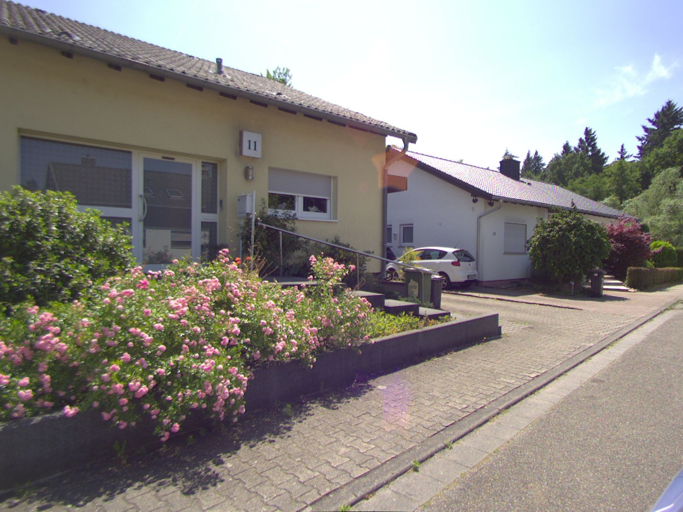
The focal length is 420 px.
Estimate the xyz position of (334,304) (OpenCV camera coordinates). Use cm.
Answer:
(-8, 50, 456)

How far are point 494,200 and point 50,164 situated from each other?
1516cm

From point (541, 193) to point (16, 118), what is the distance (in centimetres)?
2107

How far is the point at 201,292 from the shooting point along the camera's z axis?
3.86 m

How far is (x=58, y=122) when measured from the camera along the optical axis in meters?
6.31

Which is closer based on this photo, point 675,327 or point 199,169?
point 199,169

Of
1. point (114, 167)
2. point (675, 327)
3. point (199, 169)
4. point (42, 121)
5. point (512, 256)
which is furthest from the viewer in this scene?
point (512, 256)

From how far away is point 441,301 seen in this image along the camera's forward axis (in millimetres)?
12506

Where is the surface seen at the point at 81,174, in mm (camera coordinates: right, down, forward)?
(-4076, -1231, 6865)

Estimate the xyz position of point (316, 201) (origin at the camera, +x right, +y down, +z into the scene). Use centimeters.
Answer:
(-65, -139, 1124)

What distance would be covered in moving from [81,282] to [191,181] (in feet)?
14.0

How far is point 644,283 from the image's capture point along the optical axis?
17238mm

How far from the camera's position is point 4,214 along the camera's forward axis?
3767mm

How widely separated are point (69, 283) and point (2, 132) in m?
3.60

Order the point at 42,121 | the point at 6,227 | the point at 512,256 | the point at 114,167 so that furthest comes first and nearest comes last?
the point at 512,256, the point at 114,167, the point at 42,121, the point at 6,227

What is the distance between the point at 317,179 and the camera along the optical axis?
9.29 metres

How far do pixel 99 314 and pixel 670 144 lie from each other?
8844 cm

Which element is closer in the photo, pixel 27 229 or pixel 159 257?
pixel 27 229

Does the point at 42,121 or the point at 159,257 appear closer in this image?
the point at 42,121

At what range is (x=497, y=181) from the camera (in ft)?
67.6

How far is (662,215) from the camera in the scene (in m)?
49.8

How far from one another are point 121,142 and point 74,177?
2.93 feet

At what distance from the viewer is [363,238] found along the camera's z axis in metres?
9.86
